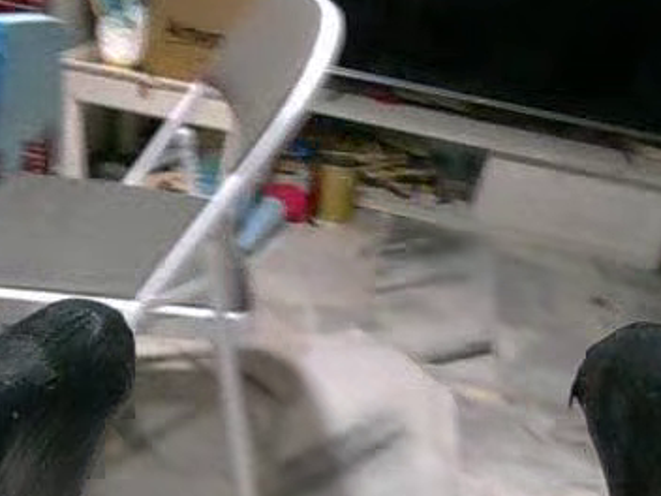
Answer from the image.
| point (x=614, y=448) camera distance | 0.093 meters |
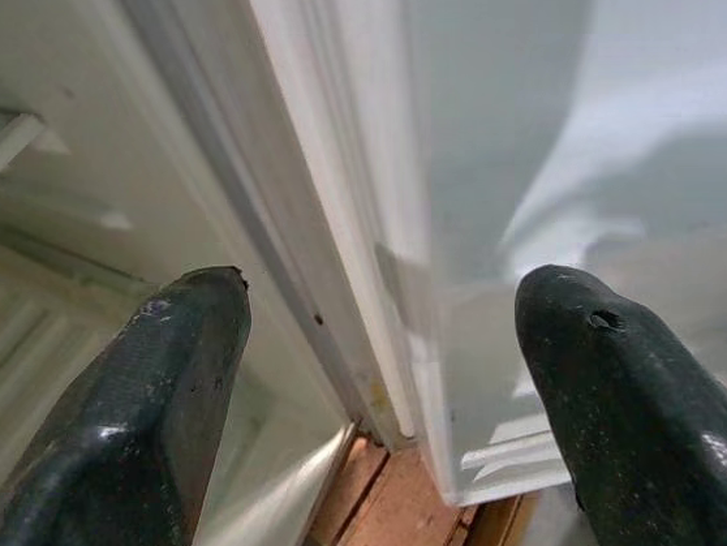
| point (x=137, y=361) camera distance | 0.064 meters |
